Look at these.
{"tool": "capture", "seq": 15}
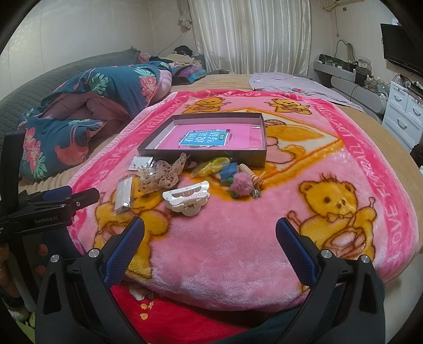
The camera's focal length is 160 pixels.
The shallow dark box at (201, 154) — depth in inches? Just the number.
13

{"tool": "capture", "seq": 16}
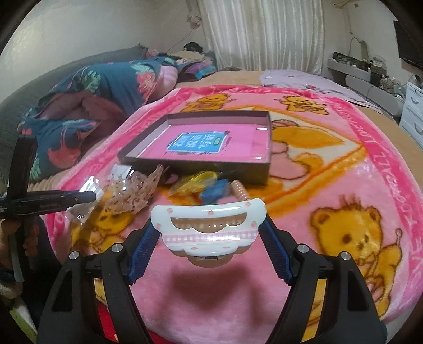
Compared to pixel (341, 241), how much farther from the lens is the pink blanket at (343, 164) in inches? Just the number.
4

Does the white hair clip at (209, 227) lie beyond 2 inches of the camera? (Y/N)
Y.

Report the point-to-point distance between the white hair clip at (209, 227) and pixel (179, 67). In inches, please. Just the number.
60

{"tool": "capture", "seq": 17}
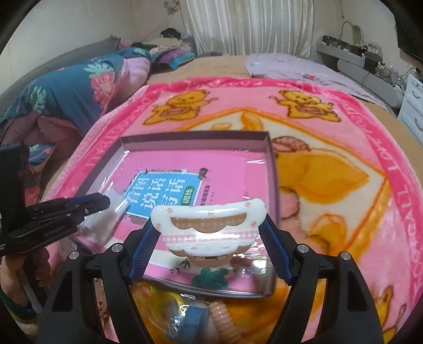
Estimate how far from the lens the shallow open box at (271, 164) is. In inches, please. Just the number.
8

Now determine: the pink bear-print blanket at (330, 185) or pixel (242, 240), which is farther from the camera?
pink bear-print blanket at (330, 185)

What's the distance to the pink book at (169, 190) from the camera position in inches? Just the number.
9

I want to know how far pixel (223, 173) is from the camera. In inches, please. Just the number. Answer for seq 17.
9

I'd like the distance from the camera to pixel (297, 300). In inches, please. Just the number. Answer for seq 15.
6

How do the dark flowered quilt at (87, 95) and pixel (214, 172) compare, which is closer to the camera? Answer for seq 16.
pixel (214, 172)

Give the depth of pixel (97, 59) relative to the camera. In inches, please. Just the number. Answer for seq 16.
41

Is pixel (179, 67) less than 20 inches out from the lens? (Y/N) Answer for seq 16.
N.

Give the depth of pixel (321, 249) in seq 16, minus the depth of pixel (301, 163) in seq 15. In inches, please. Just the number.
-7

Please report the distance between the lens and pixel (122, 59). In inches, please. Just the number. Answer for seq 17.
19

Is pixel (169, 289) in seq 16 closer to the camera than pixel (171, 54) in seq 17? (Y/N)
Y.

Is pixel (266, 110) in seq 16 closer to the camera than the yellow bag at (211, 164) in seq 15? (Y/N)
N.

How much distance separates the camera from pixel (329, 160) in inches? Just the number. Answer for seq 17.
9

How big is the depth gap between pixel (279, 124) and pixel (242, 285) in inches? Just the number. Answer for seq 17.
7

